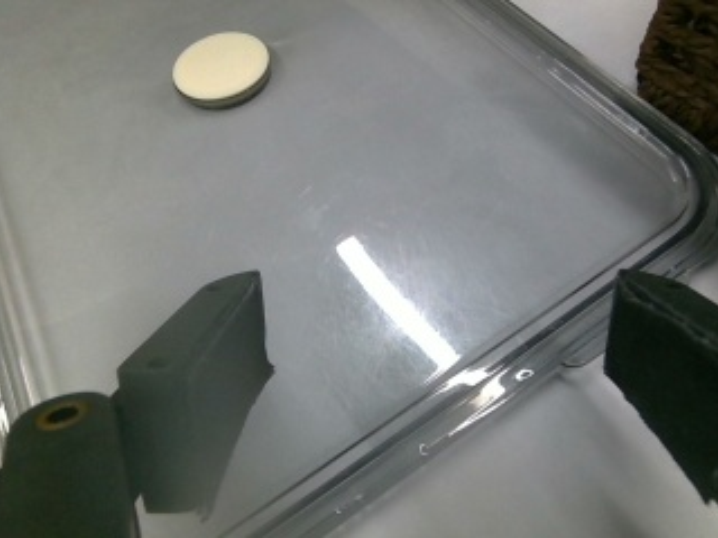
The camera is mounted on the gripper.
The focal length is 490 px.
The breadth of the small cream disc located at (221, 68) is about 3.6 cm.
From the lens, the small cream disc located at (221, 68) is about 17.5 cm away.
